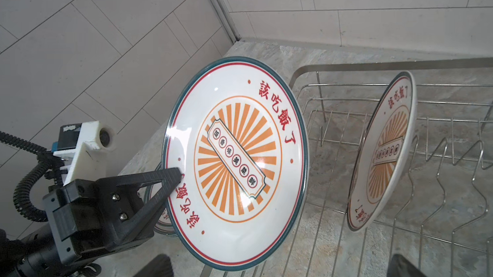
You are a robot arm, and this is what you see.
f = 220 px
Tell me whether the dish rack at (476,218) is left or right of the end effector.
My answer: right.
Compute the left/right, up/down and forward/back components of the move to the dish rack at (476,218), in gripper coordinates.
It's 25.5 centimeters right, 11.7 centimeters down and 14.2 centimeters forward in the gripper's frame.
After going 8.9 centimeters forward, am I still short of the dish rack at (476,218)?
Yes
